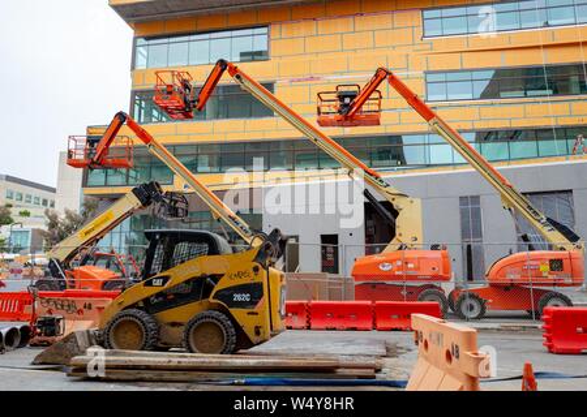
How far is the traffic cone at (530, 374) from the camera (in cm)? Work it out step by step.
Opposite edges: (528, 361), (528, 391)
Actual span ≈ 23.1 cm
Span in pixels = 391 - 361 = 30 px
Focal length ≈ 510 px
Depth = focal length * actual span / span in pixels = 510 * 23.1 / 30 = 392.7 cm
